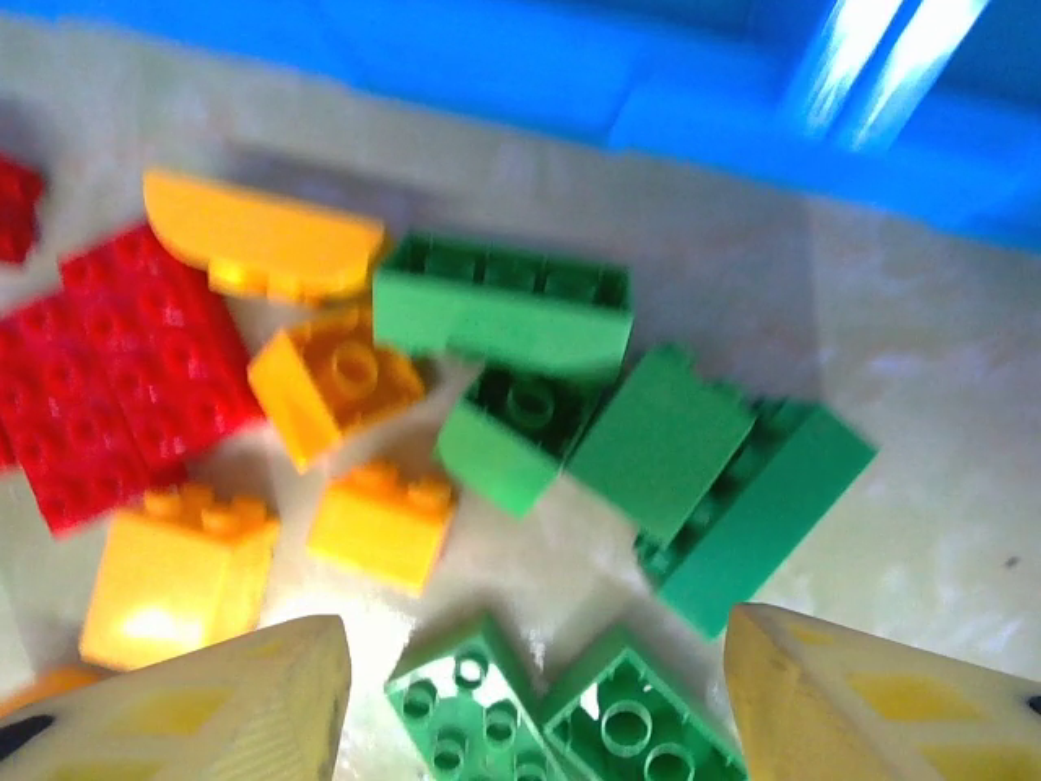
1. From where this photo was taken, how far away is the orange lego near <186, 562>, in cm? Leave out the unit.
15.9
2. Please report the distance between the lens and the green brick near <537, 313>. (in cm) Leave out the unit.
15.5
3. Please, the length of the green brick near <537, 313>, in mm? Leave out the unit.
63
